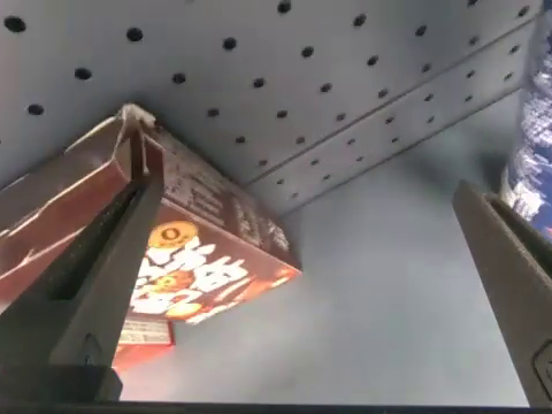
Relative to the camera, the brown cookie box at (x=197, y=254) sits at a depth of 17 cm.
Between pixel (x=263, y=267) and pixel (x=110, y=90), the one closer to the camera is pixel (x=110, y=90).
The z-distance from the camera to pixel (x=273, y=244) is 22 cm.
The estimated distance from the brown cookie box at (x=197, y=254) to pixel (x=273, y=244) is 6 cm.
In this image, the depth of pixel (x=428, y=161) is roughly 24 cm.
